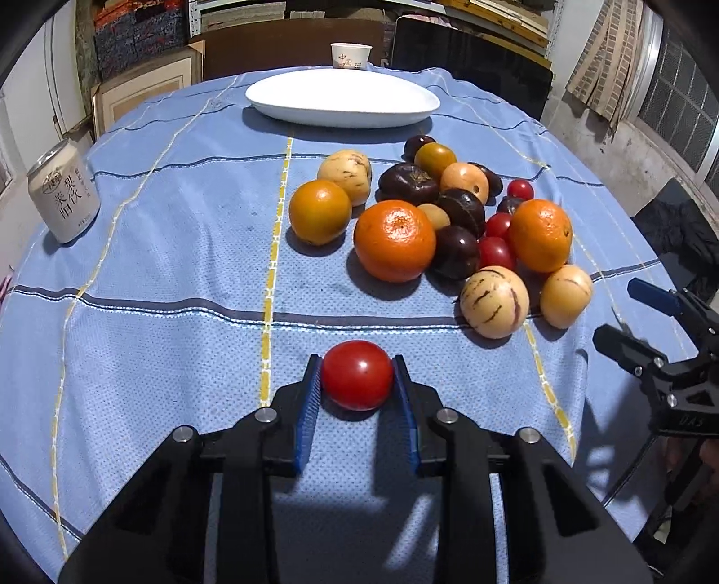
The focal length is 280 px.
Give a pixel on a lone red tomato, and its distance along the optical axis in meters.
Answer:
[357,375], 0.103 meters

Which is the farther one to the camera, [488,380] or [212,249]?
[212,249]

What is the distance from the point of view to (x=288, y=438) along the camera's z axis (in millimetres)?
70

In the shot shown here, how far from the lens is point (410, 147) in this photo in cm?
23.2

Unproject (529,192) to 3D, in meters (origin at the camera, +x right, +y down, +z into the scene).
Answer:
(0.165, -0.099, 0.212)

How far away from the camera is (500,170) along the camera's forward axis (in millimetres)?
270

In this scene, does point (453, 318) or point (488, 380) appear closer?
point (488, 380)

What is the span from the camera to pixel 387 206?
143mm

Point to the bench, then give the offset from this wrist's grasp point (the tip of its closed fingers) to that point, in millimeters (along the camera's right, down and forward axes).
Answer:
(157, 279), offset (-128, -46, 15)

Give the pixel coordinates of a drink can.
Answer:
(63,191)

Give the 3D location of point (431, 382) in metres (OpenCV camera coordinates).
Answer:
(0.038, 0.043, 0.130)

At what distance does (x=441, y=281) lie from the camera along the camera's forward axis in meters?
0.17

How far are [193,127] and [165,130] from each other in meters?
0.05

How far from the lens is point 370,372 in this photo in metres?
0.10

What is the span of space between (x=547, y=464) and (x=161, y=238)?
0.24m

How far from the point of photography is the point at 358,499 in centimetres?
9.7

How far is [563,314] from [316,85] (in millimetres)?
454

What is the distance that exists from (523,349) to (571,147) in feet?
5.76

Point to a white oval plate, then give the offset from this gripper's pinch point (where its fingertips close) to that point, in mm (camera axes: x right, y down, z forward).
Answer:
[342, 101], offset (-18, -308, 188)

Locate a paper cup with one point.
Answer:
[352,55]

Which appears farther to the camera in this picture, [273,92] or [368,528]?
[273,92]

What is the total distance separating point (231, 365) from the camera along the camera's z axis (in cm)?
12.4
